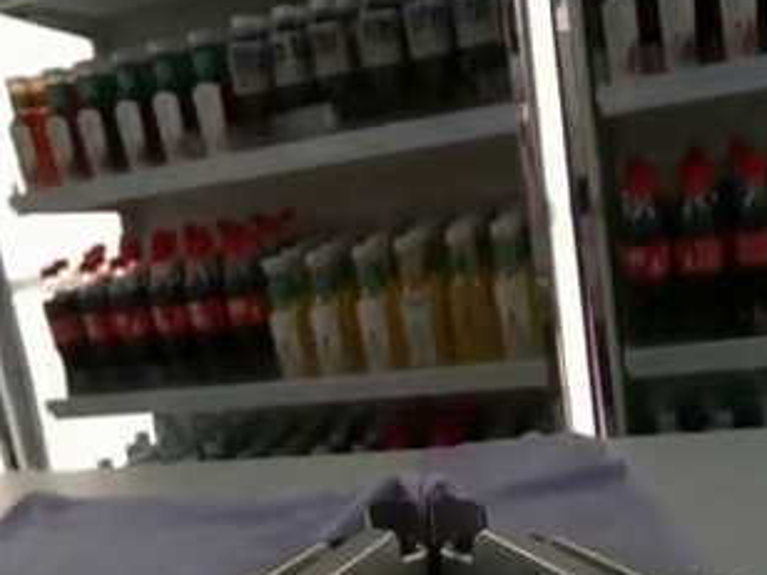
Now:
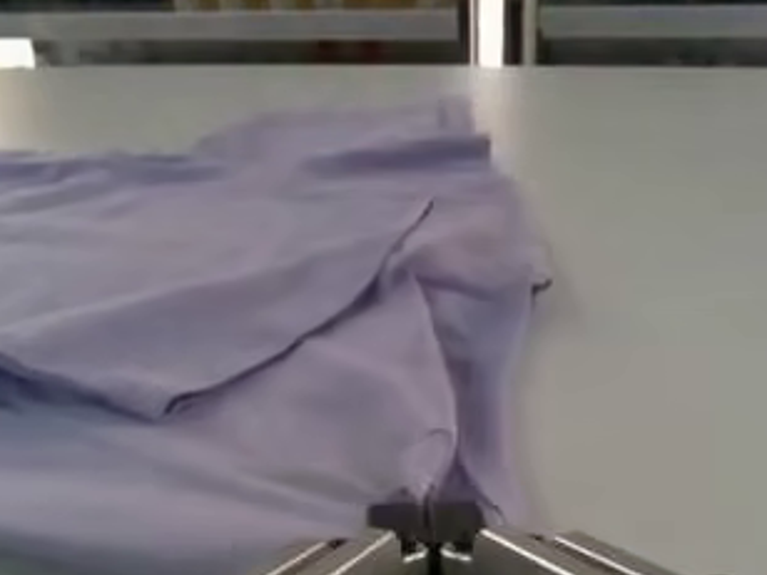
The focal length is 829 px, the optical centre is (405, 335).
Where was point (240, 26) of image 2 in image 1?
[342, 389]
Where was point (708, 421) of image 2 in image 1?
out of view
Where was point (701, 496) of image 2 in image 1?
out of view
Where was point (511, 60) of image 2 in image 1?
[602, 404]
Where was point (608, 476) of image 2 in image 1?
out of view
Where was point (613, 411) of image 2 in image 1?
out of view
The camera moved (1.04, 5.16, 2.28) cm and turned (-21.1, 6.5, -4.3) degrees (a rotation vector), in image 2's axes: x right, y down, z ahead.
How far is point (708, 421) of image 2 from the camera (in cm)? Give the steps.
In image 1: out of view, so can't triangulate
Estimated depth ≈ 28.9 cm
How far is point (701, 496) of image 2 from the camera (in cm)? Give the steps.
In image 1: out of view, so can't triangulate
Estimated depth ≈ 26.0 cm
